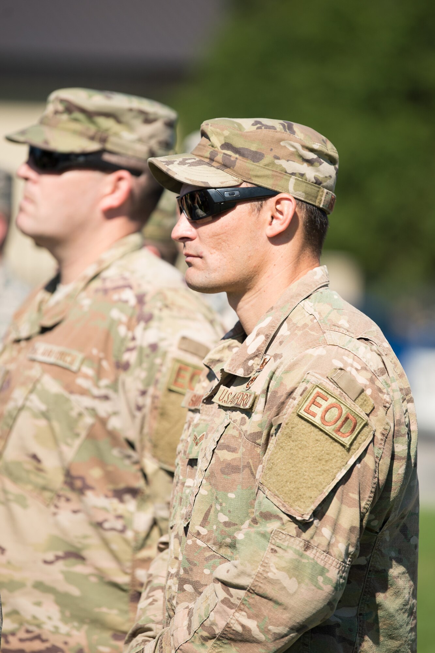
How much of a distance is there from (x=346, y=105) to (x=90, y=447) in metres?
38.4

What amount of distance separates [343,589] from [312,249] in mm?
1230

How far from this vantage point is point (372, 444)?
3.60 meters

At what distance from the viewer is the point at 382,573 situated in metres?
3.98

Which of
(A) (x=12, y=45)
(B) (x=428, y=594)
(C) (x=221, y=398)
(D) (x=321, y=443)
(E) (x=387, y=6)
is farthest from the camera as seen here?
(A) (x=12, y=45)

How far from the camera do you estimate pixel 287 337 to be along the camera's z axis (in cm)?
406

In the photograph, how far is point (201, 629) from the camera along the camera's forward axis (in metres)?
3.66

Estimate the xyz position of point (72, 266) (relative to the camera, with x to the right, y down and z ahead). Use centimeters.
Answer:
(-63, -26, 657)

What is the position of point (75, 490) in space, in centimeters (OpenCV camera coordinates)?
(-53, 61, 565)

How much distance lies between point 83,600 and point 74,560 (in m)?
0.15

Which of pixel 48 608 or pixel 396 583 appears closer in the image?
pixel 396 583

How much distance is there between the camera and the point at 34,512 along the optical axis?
18.5ft

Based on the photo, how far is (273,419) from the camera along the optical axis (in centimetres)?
377

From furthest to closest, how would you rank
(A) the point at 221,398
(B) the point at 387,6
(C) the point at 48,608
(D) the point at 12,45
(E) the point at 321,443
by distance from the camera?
(D) the point at 12,45
(B) the point at 387,6
(C) the point at 48,608
(A) the point at 221,398
(E) the point at 321,443

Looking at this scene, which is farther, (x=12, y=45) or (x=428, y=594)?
(x=12, y=45)

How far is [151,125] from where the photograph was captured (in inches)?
257

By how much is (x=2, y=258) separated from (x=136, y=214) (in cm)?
592

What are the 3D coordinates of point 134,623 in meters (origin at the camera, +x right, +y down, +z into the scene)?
(-0.25, 0.89, 4.58)

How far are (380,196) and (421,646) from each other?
3538cm

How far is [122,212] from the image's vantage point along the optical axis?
6.56 m

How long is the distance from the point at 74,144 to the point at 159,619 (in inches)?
99.1

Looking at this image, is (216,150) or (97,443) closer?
(216,150)

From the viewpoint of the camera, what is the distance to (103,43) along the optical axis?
58.4 m
